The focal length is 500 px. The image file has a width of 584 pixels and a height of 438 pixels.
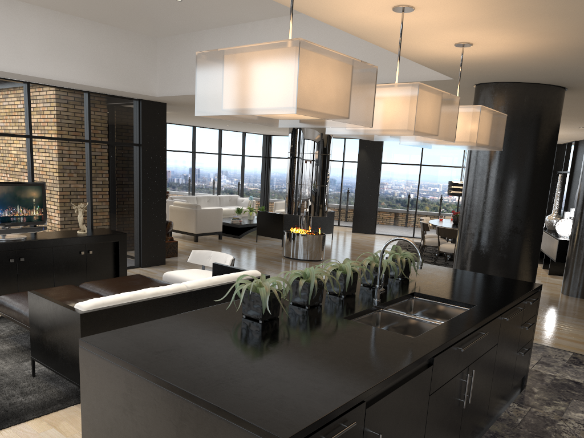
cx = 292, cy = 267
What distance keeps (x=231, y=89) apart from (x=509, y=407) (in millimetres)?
3020

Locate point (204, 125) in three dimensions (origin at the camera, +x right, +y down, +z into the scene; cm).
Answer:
(-235, -380, 1352)

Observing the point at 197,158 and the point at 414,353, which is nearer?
the point at 414,353

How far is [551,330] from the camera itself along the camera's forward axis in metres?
6.33

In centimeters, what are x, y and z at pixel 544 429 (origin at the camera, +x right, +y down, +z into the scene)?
(169, 109, 337)

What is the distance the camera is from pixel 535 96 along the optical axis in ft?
15.6

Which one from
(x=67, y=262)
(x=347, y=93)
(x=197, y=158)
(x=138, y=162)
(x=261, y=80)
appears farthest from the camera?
(x=197, y=158)

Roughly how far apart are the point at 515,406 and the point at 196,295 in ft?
8.79

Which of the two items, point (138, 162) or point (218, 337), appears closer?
point (218, 337)

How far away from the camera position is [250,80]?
6.24 feet

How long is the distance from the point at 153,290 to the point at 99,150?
4.45m

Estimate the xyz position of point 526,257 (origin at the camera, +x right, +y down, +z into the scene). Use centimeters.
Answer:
(237, -10, 510)

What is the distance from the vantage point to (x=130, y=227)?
833 centimetres

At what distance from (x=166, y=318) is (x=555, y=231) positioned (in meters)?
10.5

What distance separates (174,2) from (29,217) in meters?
3.29

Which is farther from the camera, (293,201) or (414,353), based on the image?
(293,201)

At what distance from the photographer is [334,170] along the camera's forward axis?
15.8 metres

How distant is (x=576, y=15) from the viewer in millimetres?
2707

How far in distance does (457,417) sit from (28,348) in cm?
396

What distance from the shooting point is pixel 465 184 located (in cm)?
515

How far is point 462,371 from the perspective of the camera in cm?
270

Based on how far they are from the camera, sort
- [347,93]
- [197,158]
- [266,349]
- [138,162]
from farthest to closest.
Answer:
[197,158]
[138,162]
[266,349]
[347,93]

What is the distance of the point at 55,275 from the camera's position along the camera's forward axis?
6739mm
